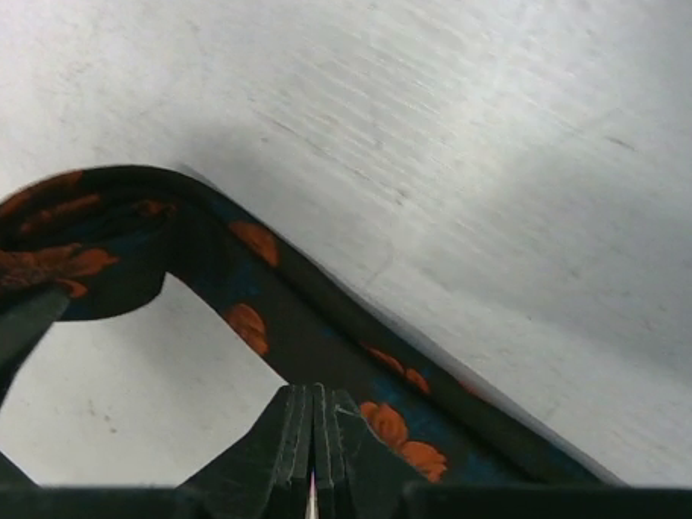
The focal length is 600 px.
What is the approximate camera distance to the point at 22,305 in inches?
6.42

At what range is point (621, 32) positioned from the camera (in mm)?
139

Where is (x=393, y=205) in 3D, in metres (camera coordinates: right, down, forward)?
(0.014, -0.016, 0.181)

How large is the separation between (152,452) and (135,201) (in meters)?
0.157

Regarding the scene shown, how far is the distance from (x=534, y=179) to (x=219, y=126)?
0.103 meters

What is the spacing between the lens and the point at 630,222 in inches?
6.01

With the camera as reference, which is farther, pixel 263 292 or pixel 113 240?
pixel 263 292

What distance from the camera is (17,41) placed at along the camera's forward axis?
9.08 inches

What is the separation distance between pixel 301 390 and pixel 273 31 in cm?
10.7

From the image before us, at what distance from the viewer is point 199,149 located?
208 millimetres

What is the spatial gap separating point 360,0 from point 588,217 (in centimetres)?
8.3

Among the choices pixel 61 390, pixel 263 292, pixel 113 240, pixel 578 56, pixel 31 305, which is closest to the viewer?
pixel 578 56

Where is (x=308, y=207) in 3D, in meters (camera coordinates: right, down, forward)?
(-0.012, -0.017, 0.196)

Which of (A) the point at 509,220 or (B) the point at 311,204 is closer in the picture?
(A) the point at 509,220

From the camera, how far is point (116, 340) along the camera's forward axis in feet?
0.901

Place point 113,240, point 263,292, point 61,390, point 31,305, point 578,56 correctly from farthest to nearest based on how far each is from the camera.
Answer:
point 61,390, point 263,292, point 113,240, point 31,305, point 578,56

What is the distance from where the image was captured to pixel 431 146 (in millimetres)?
169

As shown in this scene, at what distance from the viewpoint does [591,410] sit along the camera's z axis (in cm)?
17.6

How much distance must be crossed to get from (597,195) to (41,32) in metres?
0.203

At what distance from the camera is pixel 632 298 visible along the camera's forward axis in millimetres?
159

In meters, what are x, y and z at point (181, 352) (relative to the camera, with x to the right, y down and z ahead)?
(-0.072, 0.041, 0.255)

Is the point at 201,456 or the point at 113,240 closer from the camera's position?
the point at 113,240

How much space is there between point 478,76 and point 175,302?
0.151 meters
